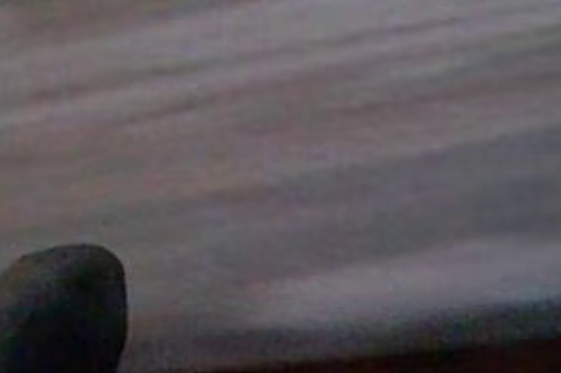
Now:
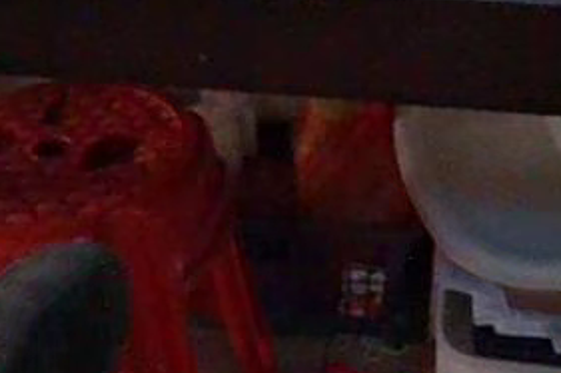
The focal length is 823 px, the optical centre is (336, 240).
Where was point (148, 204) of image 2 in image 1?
out of view
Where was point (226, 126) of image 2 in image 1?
hidden
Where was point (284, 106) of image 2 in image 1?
hidden
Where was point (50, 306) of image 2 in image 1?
on the gripper
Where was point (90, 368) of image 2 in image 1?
on the gripper
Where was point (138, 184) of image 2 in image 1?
out of view
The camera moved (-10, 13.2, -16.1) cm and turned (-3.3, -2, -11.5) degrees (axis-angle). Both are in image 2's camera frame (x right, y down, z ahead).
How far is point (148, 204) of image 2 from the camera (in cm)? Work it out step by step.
In image 1: out of view, so can't triangulate
Estimated depth ~ 66.6 cm
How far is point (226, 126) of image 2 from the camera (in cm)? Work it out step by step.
In image 1: hidden, so can't triangulate
Estimated depth ~ 103.4 cm
